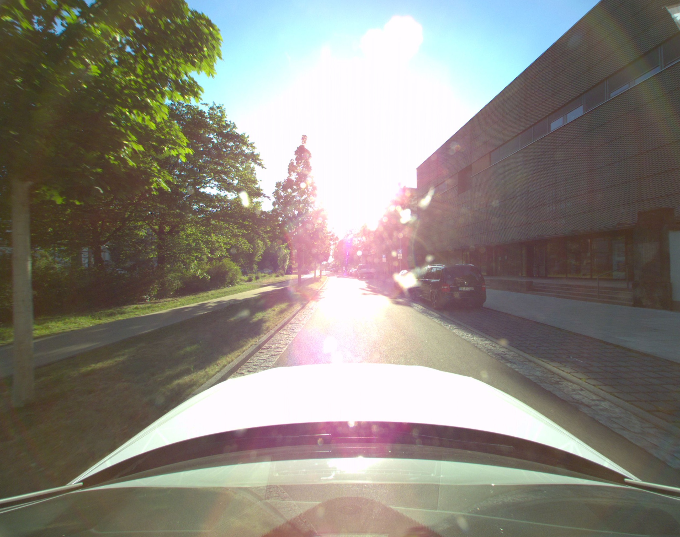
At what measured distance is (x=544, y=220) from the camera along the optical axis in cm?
1680

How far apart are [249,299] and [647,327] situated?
14.4 m

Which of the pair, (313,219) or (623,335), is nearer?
(623,335)

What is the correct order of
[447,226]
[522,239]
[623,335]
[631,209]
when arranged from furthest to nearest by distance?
[447,226] > [522,239] > [631,209] > [623,335]

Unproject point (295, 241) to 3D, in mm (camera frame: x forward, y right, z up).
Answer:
(16568, -3227, 1628)

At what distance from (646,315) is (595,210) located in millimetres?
9262

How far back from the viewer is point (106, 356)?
16.4 feet

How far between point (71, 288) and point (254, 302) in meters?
6.19

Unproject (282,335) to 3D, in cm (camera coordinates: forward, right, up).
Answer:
(658, -162, -176)

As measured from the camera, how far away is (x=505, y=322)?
745 centimetres

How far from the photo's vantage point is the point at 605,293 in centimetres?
987

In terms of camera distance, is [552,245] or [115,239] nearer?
[115,239]

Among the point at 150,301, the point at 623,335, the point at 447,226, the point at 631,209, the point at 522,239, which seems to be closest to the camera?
the point at 623,335

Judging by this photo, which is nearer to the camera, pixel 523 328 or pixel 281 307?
pixel 523 328

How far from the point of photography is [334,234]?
28.1 m

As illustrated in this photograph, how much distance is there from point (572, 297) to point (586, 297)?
1.48 feet

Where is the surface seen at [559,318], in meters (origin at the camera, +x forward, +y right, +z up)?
(7.34, 6.19, -1.48)

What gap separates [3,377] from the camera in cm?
404

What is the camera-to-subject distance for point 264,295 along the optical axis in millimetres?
15230

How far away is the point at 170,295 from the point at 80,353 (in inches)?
304

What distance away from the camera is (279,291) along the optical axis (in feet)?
57.7

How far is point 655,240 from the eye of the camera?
25.5 feet

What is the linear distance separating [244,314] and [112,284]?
202 inches
